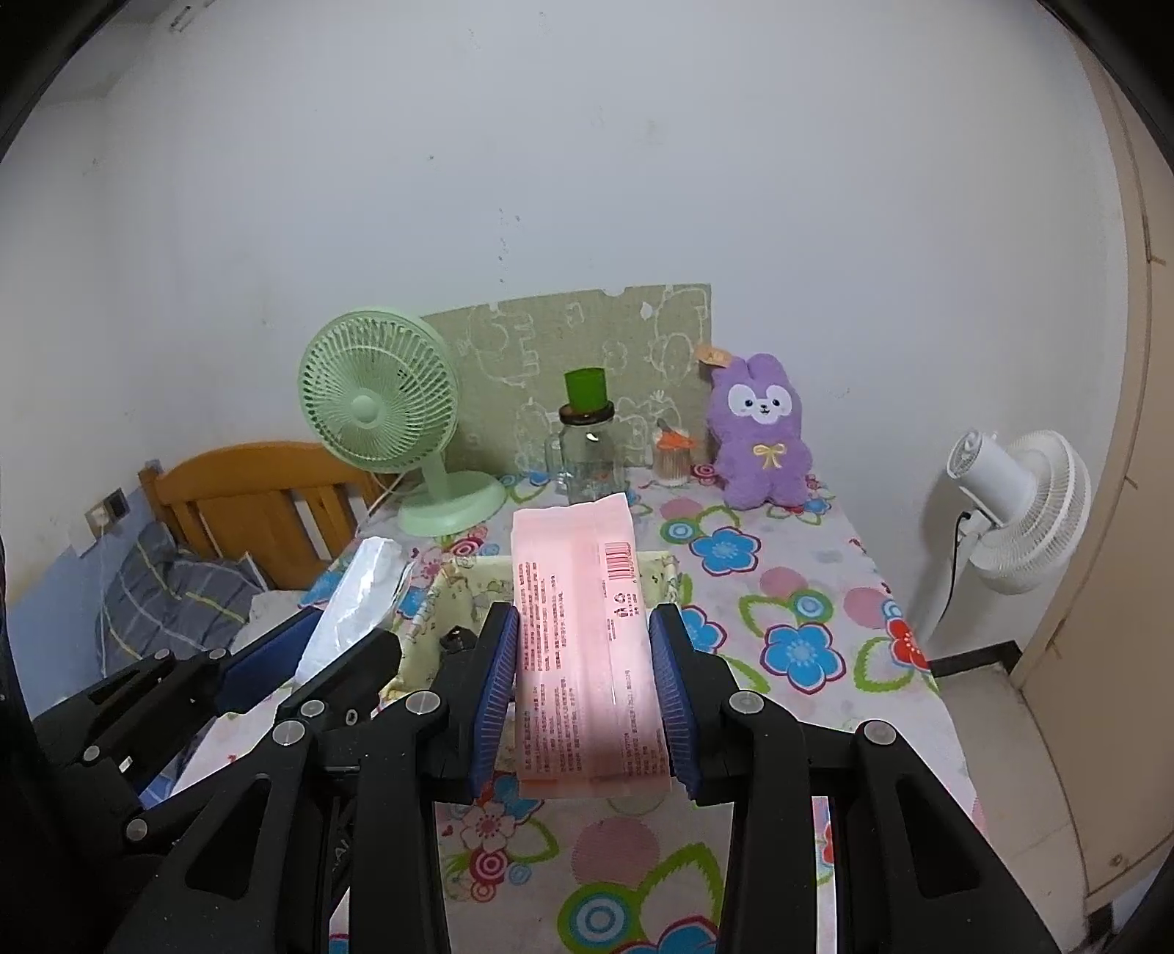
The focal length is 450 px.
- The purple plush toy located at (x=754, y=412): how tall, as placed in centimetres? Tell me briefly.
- It's 15.7cm tall.
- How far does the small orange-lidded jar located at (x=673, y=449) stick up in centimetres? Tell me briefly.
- It's 7.8cm tall.
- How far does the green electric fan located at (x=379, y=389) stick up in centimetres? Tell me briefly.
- It stands 29.9cm high.
